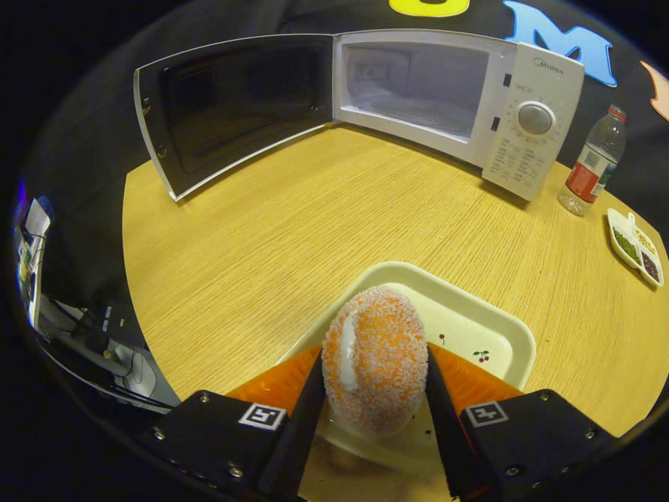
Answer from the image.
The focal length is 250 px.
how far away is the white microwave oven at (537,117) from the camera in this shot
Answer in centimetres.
The white microwave oven at (537,117) sits about 15.2 centimetres away.
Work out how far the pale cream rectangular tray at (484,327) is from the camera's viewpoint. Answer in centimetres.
Its depth is about 16.3 centimetres.
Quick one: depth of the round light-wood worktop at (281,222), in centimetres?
26.2 centimetres, roughly.
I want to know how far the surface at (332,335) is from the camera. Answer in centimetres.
The surface at (332,335) sits about 12.0 centimetres away.
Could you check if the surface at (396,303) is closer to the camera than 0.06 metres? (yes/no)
no
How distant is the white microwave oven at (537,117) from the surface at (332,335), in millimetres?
About 308 millimetres, straight-line.
